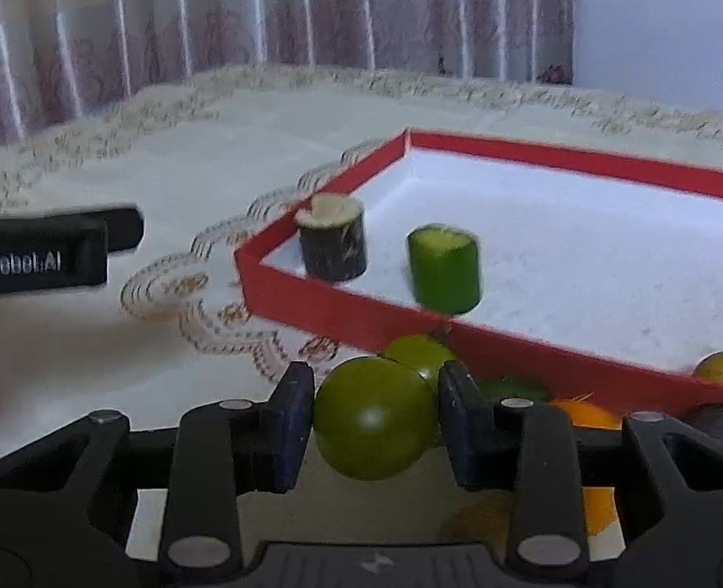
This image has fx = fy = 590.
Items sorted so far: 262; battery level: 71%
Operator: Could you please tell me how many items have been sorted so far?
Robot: 262 items
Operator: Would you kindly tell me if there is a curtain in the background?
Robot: Yes, there is a curtain hanging in the background.
Operator: How far is the unripe orange near (377, 417) from me, looking through this camera? Answer in mm. Digits only.
Robot: 128
Operator: camera to the spot at pixel (710, 191) longer than camera to the red tray near (620, 365)?
Robot: Yes
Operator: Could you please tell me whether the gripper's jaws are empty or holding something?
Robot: Holding something
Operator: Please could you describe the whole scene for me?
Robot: A black gripper holds a round green fruit or vegetable over a table with a patterned, light-coloured cloth. Behind it is a shallow box with red sides and a white inside, holding a dark cut piece and a green cut piece, with more produce nearby. A patterned curtain hangs in the background.
